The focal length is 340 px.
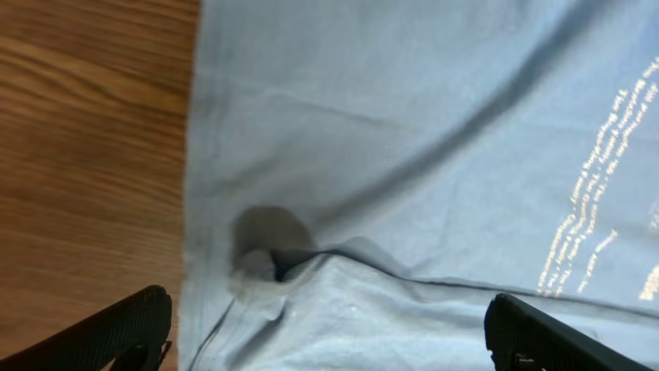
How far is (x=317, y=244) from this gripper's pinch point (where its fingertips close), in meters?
0.11

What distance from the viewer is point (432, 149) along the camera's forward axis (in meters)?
0.19

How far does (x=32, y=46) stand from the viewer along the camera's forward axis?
0.15 m

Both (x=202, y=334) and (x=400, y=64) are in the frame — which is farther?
(x=202, y=334)

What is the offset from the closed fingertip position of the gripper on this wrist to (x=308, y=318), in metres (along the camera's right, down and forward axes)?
(-0.014, 0.054, 0.126)

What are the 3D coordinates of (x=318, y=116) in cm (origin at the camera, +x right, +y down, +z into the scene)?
(-0.6, -3.6, 17.5)

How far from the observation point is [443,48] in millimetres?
172

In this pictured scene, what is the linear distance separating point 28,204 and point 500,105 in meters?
0.26

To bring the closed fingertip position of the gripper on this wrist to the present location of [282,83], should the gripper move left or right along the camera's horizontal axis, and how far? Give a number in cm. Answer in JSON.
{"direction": "left", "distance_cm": 2.3}

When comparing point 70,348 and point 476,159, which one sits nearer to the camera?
point 70,348

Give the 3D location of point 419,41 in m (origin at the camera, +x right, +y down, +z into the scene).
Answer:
(0.045, -0.074, 0.169)

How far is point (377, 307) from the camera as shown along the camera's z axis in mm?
226

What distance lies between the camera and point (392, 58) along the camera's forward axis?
17.0 cm

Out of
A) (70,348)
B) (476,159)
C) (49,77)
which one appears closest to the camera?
(70,348)

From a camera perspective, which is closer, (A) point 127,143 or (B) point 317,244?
(A) point 127,143

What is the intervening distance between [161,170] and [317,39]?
0.10 meters

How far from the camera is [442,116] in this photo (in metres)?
0.18

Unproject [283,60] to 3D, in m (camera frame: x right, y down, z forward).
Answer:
(-0.023, -0.062, 0.163)

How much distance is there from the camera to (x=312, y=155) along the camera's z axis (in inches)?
7.18

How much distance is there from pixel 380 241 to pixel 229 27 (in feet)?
0.47

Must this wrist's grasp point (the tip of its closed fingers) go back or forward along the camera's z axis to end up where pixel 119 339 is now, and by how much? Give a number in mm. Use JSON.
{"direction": "back", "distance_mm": 22}

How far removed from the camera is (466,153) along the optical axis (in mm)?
195

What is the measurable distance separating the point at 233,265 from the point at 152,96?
10.3cm

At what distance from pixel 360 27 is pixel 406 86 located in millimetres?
38

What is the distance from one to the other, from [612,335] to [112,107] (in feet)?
1.27

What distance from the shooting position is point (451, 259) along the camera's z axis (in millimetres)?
220

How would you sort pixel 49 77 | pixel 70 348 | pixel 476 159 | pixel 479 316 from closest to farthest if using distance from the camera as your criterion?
pixel 70 348
pixel 49 77
pixel 476 159
pixel 479 316
